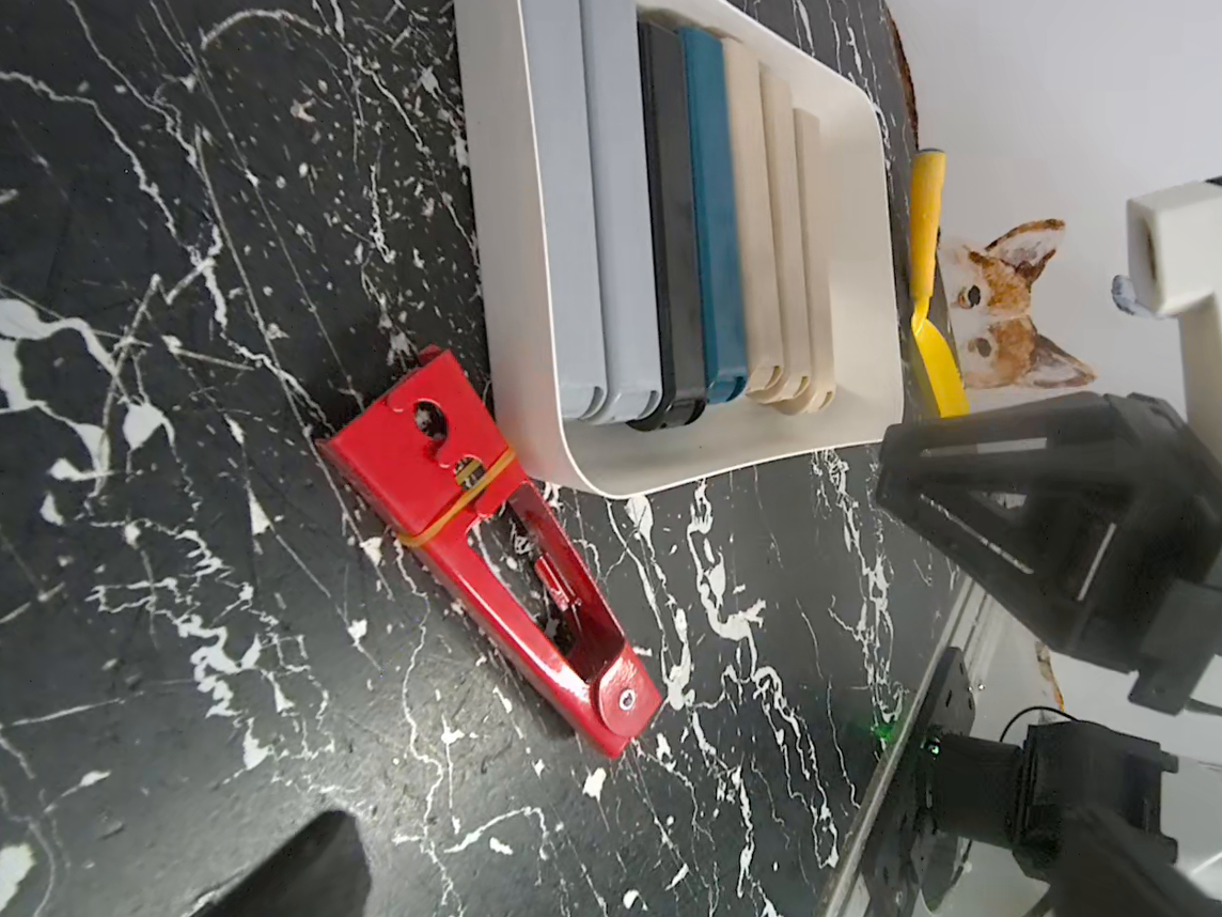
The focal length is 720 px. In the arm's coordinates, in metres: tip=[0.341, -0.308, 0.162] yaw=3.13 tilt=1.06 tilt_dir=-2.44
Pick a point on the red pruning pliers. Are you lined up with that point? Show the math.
Red pruning pliers: pixel (426, 454)
Spot straight below the gripper: (246, 706)
Gap right in the picture ≈ 0.033 m
Gap up in the picture ≈ 0.062 m
Picture right, in the arm's axes = (cos(yaw), sin(yaw)) = (cos(3.13), sin(3.13)) = (-1.000, 0.012)
Picture up, in the arm's axes = (-sin(yaw), cos(yaw)) = (-0.012, -1.000)
Move = gap right × picture right + gap up × picture up = 0.033 × (-1.000, 0.012) + 0.062 × (-0.012, -1.000) = (-0.034, -0.062) m
Goal = tip + move = (0.341, -0.308) + (-0.034, -0.062) = (0.307, -0.370) m
Length of the move = √((-0.034)² + (-0.062)²) = 0.071 m
Lined up (within 0.02 m)? 0.071 ≥ 0.02, so no
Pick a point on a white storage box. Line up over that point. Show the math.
White storage box: pixel (489, 148)
Spot straight below the gripper: (246, 706)
Gap right in the picture ≈ 0.049 m
Gap up in the picture ≈ 0.157 m
Picture right, in the arm's axes = (cos(yaw), sin(yaw)) = (cos(3.13), sin(3.13)) = (-1.000, 0.012)
Picture up, in the arm's axes = (-sin(yaw), cos(yaw)) = (-0.012, -1.000)
Move = gap right × picture right + gap up × picture up = 0.049 × (-1.000, 0.012) + 0.157 × (-0.012, -1.000) = (-0.051, -0.156) m
Goal = tip + move = (0.341, -0.308) + (-0.051, -0.156) = (0.290, -0.464) m
Length of the move = √((-0.051)² + (-0.156)²) = 0.164 m
Lined up before the move (within 0.02 m)? 0.164 ≥ 0.02, so no
